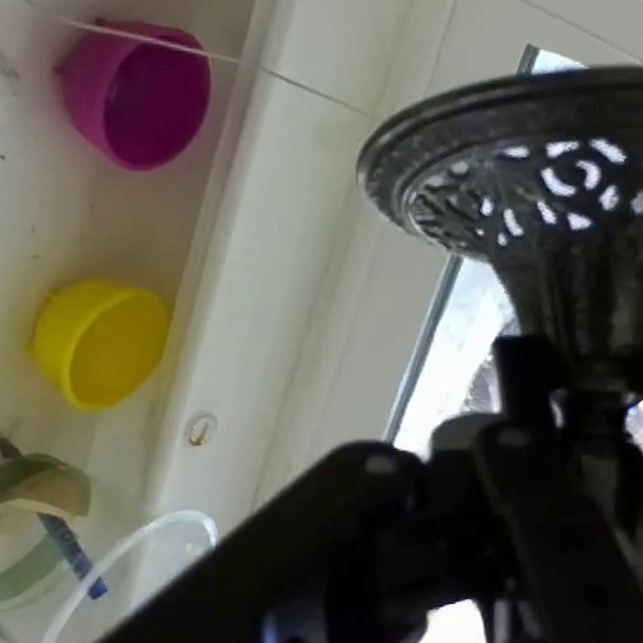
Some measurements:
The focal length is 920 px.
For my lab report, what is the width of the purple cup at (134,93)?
6.3 cm.
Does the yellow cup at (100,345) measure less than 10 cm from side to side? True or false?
True.
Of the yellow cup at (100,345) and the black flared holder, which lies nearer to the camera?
The black flared holder.
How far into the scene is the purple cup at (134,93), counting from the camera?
39.1 cm.
